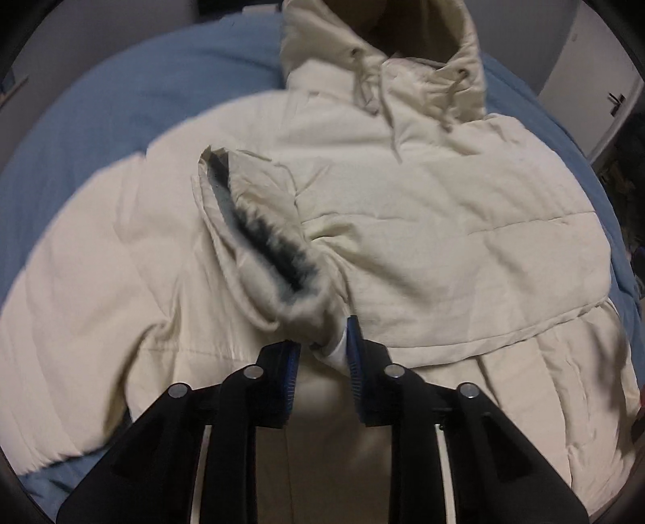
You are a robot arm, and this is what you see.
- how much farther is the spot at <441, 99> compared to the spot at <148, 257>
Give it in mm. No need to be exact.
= 67
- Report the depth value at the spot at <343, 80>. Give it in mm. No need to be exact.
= 203
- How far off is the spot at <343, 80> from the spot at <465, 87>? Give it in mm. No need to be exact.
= 137
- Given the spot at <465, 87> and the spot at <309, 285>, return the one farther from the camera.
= spot at <465, 87>
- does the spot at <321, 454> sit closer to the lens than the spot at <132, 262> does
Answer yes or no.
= yes
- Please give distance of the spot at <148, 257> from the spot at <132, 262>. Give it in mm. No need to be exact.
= 13
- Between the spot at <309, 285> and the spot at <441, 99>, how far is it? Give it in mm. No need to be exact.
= 254
